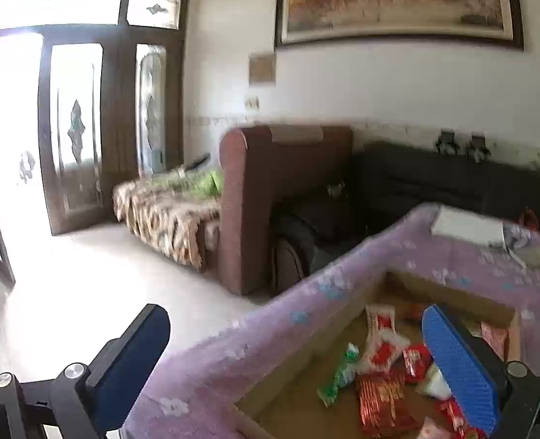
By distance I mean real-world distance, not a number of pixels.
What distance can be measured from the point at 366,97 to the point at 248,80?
118.0cm

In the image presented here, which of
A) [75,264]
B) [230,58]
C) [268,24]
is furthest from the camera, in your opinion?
[230,58]

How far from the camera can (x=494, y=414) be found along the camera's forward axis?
47mm

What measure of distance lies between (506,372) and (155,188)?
98.50 inches

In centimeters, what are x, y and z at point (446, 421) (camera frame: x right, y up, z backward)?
(15.2, -18.2, -18.8)

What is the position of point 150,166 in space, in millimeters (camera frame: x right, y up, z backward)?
(-1319, 572, -3099)

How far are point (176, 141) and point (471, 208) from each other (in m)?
2.98

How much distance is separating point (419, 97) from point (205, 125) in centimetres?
219.2

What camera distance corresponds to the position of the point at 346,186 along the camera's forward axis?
6.048 feet

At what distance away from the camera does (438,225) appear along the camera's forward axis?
0.65 meters

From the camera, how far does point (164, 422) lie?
0.20 m

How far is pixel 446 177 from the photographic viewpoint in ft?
4.78

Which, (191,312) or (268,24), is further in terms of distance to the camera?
(268,24)

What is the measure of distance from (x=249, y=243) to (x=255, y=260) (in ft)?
0.36

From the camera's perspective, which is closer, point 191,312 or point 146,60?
point 191,312

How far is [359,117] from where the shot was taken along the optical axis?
6.459 ft

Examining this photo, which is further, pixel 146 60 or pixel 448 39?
pixel 146 60

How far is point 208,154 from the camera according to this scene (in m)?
3.02

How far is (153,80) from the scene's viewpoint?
283.7cm

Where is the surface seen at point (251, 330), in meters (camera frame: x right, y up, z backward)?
(-0.022, -0.125, -0.323)

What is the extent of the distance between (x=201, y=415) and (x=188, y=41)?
366.7 centimetres

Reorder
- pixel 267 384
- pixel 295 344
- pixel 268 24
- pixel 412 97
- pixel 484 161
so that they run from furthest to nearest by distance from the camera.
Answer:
pixel 268 24 → pixel 412 97 → pixel 484 161 → pixel 295 344 → pixel 267 384

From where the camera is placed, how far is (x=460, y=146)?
4.875ft
